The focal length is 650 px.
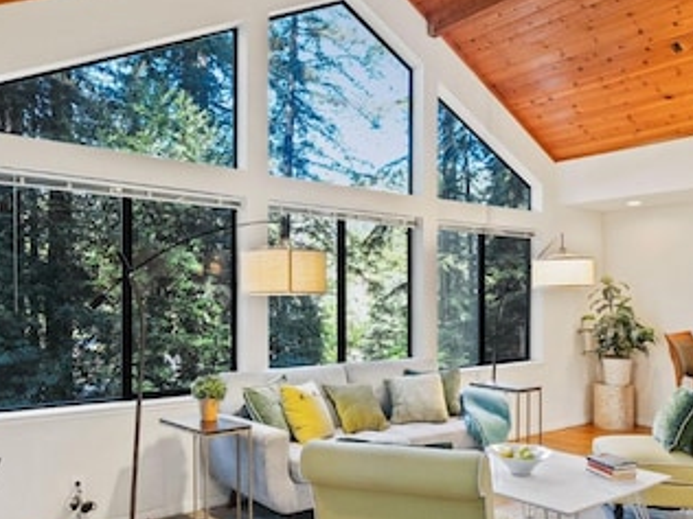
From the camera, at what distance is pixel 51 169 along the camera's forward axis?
3.79m

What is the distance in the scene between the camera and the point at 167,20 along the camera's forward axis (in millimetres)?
4334

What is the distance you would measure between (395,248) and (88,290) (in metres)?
2.52

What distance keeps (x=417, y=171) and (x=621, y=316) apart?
275 cm

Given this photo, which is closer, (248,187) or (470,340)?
(248,187)

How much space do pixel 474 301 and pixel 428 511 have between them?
4131mm

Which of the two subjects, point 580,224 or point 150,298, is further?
point 580,224

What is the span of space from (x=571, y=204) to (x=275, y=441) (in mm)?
4462

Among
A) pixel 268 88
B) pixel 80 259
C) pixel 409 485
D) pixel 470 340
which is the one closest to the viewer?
pixel 409 485

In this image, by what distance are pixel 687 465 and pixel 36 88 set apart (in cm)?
423

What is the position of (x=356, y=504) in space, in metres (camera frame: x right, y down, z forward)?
(0.04, 0.87, 2.23)

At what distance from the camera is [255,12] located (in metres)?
4.74

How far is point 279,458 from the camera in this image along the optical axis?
11.7 feet

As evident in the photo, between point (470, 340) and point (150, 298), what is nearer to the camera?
point (150, 298)

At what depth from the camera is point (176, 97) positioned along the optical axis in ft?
14.5

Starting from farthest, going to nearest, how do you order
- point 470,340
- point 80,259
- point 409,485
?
point 470,340
point 80,259
point 409,485

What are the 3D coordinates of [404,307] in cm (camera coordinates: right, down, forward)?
(51, 43, 554)

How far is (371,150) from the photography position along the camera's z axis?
5493mm

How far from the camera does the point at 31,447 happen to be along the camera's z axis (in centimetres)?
357

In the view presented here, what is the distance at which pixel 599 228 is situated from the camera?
7152 millimetres

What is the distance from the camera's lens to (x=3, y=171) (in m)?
3.67

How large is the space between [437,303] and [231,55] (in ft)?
8.53

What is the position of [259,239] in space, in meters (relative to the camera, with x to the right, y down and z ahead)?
(-0.59, -0.12, 4.57)
